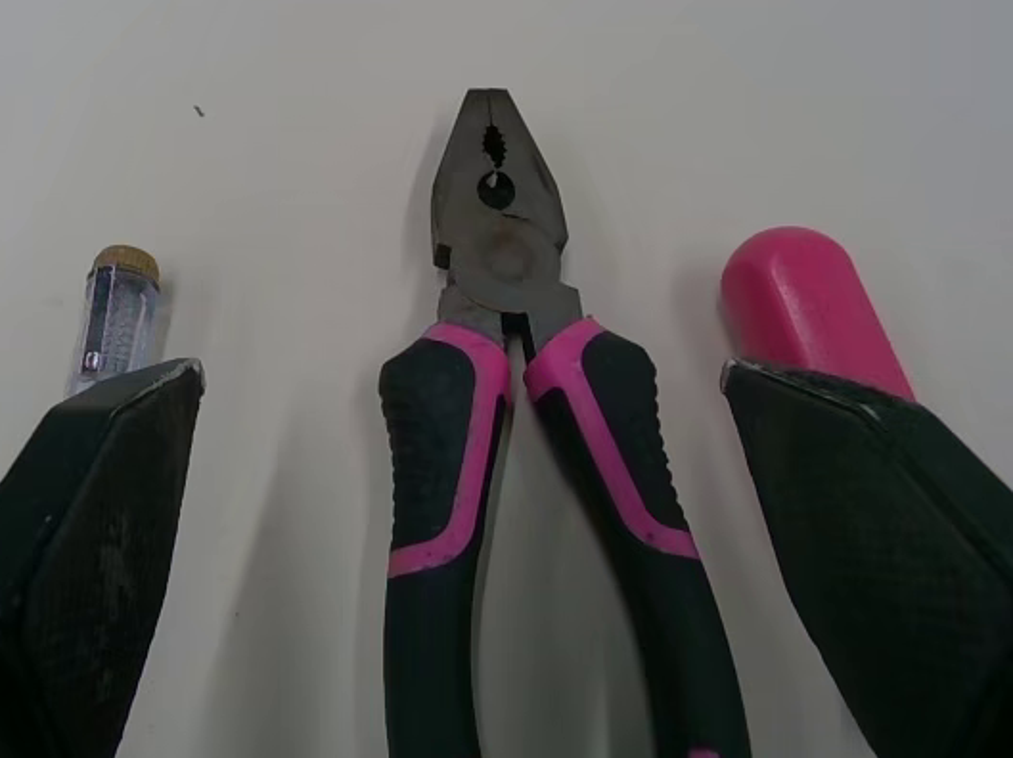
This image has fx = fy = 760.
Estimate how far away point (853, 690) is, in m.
0.073
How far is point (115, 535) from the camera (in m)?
0.070
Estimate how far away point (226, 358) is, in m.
0.152
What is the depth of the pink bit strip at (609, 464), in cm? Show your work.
Actual size: about 3.7 cm
Opposite edges: (555, 335), (643, 543)
Size in pixels = sqrt((643 - 555)^2 + (543 - 335)^2) = 226 px
Distance = focal length * actual size / size in pixels = 760 * 3.7 / 226 = 12.4 cm
